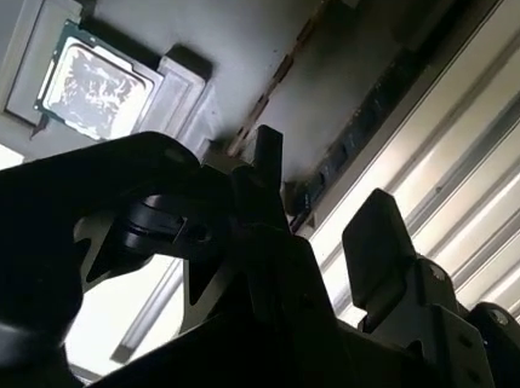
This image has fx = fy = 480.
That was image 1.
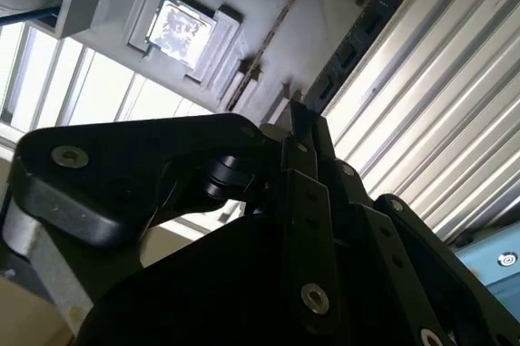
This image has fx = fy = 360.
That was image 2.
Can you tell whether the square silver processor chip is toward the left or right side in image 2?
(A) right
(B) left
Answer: B
